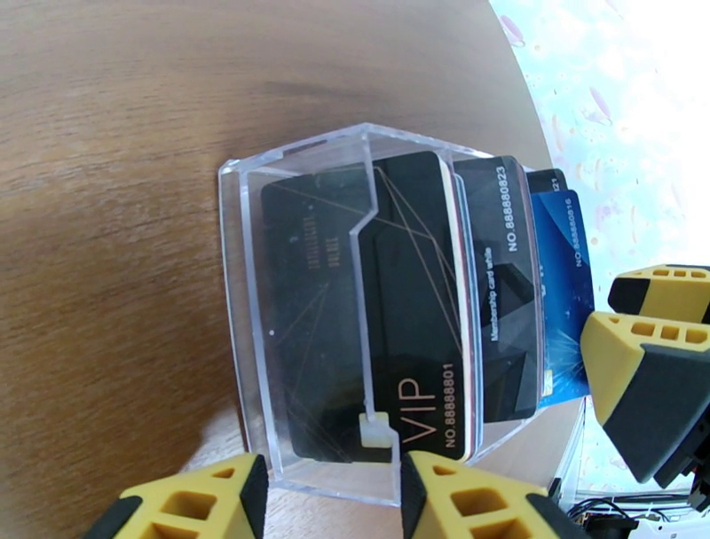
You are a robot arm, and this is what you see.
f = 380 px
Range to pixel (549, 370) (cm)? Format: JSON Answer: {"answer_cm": 12.4}
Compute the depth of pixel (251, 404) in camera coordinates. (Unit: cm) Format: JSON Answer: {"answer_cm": 11.0}
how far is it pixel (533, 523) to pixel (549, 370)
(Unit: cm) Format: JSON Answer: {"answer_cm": 8.7}
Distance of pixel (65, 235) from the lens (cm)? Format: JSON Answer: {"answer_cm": 7.7}
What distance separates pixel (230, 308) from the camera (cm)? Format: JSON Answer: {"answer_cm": 11.0}
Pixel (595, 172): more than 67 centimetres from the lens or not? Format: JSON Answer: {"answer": false}
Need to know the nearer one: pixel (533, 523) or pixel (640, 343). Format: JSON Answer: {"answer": "pixel (533, 523)"}
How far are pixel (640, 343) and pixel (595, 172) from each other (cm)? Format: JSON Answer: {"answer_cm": 49.6}
